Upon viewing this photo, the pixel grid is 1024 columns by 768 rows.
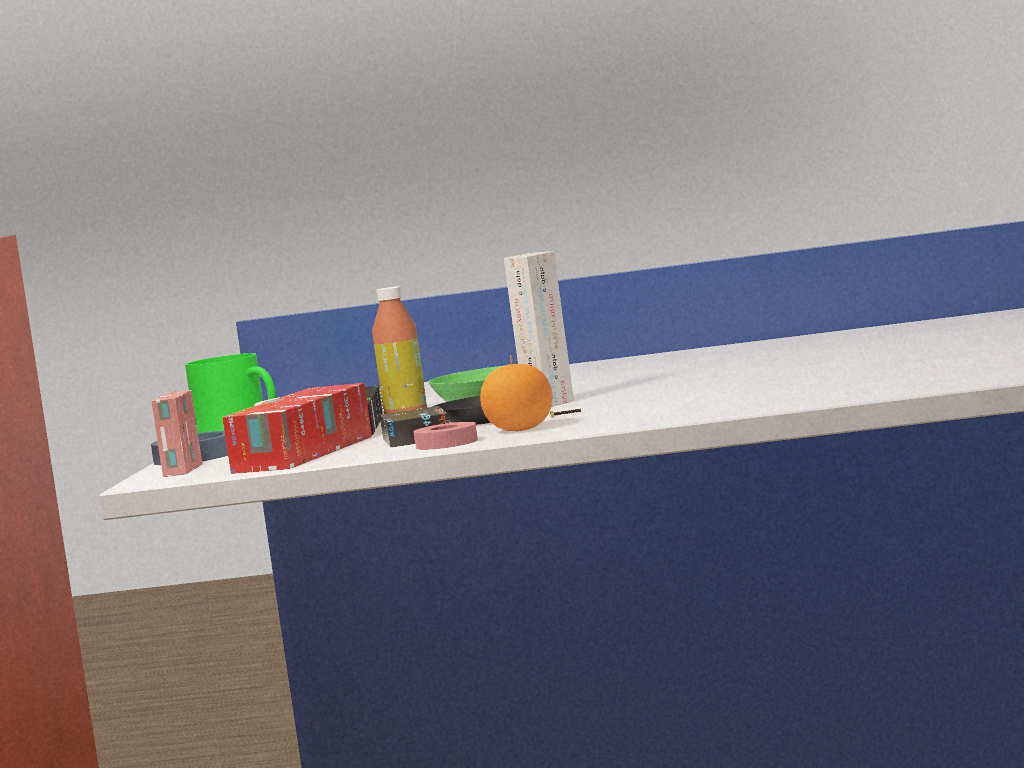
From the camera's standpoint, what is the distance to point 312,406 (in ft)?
10.027

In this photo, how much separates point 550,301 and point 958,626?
2.785 ft

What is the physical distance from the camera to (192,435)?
311.9 centimetres

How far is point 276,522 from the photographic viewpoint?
380.9cm

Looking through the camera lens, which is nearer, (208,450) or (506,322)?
(208,450)

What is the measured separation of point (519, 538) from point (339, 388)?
2.237 feet

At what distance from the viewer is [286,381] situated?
148.94 inches

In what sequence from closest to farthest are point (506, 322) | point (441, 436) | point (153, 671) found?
1. point (441, 436)
2. point (506, 322)
3. point (153, 671)

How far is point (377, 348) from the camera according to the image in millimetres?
3324

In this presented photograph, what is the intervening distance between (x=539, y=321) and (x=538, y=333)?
0.015 metres

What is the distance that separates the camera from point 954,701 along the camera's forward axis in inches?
146.52

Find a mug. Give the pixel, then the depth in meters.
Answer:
(225, 387), 3.339 meters

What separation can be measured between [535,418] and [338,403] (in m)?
0.244

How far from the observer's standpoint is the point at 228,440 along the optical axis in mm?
3016

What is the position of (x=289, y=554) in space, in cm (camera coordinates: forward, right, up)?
(381.3, -31.4, -24.1)

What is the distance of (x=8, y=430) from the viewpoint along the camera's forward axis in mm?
3690

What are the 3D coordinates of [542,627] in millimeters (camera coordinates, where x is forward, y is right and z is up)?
(3780, 43, -341)

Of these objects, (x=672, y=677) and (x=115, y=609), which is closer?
(x=672, y=677)
